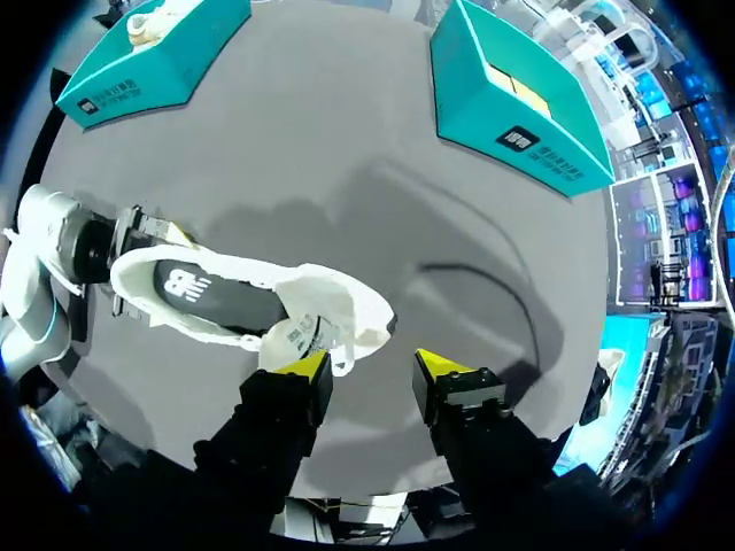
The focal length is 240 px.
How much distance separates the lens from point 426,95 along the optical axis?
0.332m

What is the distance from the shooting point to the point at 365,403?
11.26 inches

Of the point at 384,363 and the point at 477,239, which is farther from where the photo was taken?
the point at 477,239

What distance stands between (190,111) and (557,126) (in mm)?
541

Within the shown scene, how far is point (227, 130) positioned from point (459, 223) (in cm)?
35.8

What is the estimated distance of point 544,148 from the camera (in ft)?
0.913

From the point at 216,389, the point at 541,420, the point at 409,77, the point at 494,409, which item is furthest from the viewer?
the point at 541,420

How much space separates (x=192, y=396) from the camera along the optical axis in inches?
9.02

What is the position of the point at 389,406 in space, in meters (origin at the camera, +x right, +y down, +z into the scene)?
(0.024, 0.195, 0.293)

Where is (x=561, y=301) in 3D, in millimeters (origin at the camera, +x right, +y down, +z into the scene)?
(383, 75, 383)

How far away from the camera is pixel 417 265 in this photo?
311mm

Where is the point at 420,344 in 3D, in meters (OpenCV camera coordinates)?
(0.064, 0.107, 0.307)

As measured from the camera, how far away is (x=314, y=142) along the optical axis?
28.6 centimetres

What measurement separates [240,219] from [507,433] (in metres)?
0.310

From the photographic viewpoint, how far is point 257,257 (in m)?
0.265

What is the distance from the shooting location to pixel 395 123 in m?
0.315

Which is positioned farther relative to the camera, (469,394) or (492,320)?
(492,320)

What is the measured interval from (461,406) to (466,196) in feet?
1.055

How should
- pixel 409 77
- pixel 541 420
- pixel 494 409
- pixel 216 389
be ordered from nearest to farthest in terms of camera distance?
pixel 494 409 < pixel 216 389 < pixel 409 77 < pixel 541 420

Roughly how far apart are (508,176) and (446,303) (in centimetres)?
25.3

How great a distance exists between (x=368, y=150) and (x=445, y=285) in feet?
0.687

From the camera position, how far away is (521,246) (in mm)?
358

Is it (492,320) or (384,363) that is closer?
(384,363)
